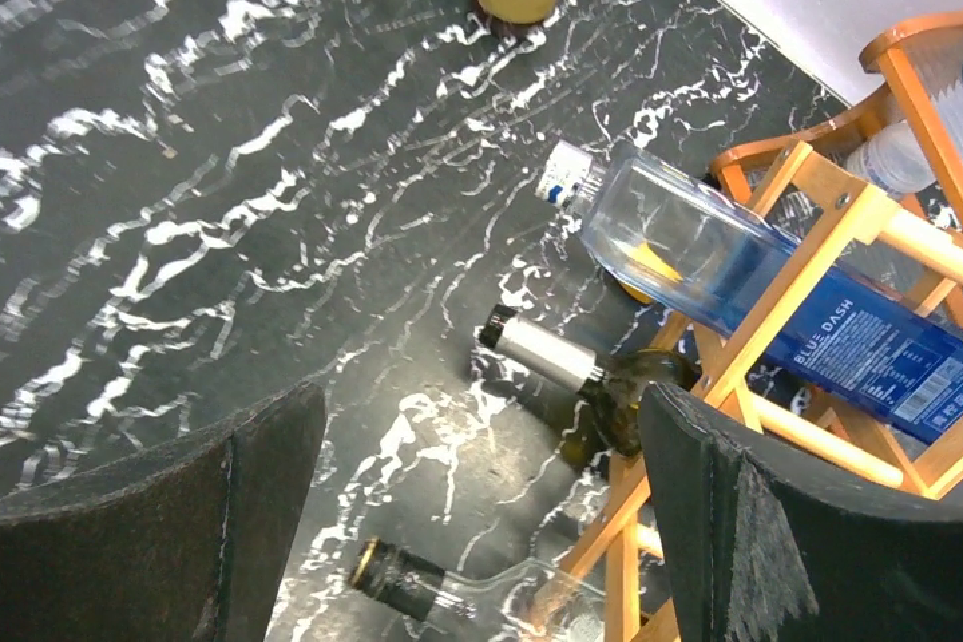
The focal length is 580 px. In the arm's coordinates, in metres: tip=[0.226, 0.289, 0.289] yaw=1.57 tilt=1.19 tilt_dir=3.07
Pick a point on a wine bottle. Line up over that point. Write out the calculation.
Wine bottle: at (475, 605)
Where the gripper would land: (435, 468)
Offset right in the picture ≈ 0.019 m
Offset up in the picture ≈ -0.077 m
Picture right, in the arm's axes = (cos(yaw), sin(yaw)) = (cos(1.57), sin(1.57)) = (0.001, 1.000)
Picture up, in the arm's axes = (-sin(yaw), cos(yaw)) = (-1.000, 0.001)
Move = offset right × picture right + offset up × picture up = 0.019 × (0.001, 1.000) + (-0.077) × (-1.000, 0.001) = (0.077, 0.019) m
Target = tip + move = (0.226, 0.289) + (0.077, 0.019) = (0.303, 0.308) m
Distance to move = √(0.077² + 0.019²) = 0.079 m
Lined up before the move (within 0.02 m)? 0.079 ≥ 0.02, so no
